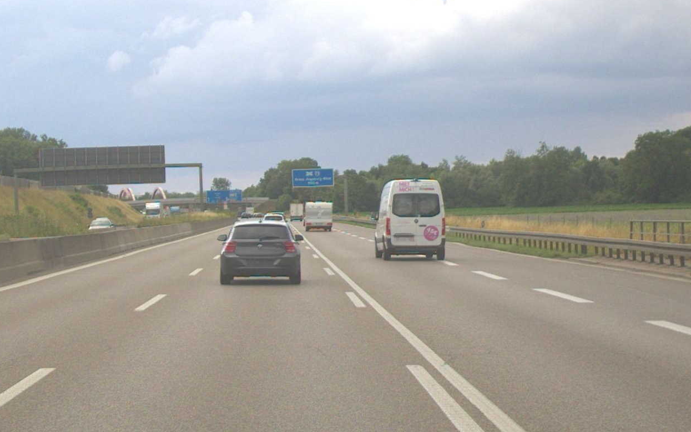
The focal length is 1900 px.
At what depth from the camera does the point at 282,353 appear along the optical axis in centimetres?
2081

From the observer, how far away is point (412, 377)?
704 inches

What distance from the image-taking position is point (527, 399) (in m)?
15.9

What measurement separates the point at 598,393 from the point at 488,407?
169cm

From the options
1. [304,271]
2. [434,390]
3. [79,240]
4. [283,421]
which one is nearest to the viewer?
[283,421]

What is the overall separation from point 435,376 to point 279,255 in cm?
2166

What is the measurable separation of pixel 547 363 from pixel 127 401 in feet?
18.6

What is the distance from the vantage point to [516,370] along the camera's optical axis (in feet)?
62.0

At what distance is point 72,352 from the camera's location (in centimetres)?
2133

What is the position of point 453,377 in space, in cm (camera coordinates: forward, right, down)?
(1786, 101, 151)

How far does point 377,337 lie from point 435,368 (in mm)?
4920

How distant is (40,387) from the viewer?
1679cm

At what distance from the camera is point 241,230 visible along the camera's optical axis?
39731mm

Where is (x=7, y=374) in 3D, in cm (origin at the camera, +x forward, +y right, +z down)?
(1827, -326, 152)

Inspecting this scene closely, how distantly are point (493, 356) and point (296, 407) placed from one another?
5.80m

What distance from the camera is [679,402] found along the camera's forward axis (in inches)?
621

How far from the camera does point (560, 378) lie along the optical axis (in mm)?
17949

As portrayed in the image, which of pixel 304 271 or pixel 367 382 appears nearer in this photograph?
pixel 367 382

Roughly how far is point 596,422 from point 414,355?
6.64 metres

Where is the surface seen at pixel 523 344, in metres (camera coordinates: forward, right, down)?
(22.54, 2.10, 1.51)

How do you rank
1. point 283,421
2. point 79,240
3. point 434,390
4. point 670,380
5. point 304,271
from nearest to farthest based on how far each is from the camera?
point 283,421, point 434,390, point 670,380, point 304,271, point 79,240

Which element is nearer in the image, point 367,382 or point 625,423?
point 625,423

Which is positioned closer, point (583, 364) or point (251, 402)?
point (251, 402)
